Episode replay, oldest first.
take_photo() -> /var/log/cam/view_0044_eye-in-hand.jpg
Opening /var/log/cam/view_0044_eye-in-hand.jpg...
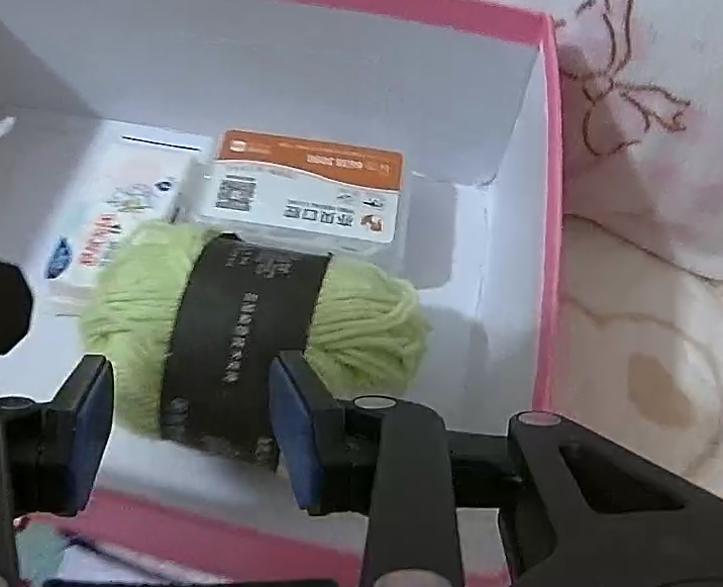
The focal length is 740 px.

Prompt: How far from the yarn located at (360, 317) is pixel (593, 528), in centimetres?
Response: 16.5

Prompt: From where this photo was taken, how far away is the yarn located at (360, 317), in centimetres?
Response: 23.4

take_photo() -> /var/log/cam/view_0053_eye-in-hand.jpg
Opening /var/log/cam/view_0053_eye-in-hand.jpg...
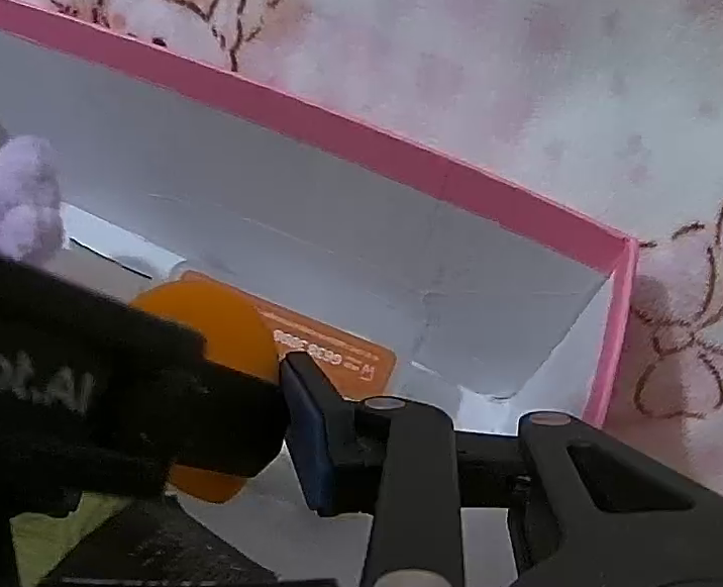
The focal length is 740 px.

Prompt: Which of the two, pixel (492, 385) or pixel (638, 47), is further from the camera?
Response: pixel (492, 385)

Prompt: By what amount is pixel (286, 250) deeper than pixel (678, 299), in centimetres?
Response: 4.0

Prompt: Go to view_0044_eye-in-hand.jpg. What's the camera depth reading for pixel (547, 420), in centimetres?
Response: 10.0

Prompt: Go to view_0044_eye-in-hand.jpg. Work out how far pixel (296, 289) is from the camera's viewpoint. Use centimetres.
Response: 23.6

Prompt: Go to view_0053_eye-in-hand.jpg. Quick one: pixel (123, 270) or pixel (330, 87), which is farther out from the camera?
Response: pixel (123, 270)

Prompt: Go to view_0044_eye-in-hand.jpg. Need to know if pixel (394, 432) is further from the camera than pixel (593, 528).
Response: Yes.

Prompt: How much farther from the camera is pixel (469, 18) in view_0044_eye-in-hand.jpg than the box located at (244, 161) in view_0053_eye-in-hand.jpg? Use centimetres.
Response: 4.7

